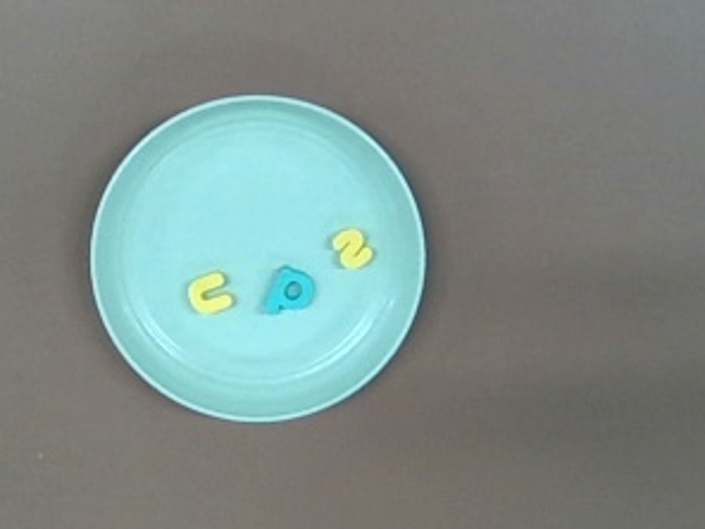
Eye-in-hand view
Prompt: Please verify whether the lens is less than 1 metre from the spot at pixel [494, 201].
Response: yes

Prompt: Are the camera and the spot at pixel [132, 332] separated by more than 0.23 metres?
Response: yes

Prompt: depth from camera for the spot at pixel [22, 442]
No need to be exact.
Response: I'd say 0.58 metres.

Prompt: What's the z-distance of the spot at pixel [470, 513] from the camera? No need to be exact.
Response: 0.62 metres.

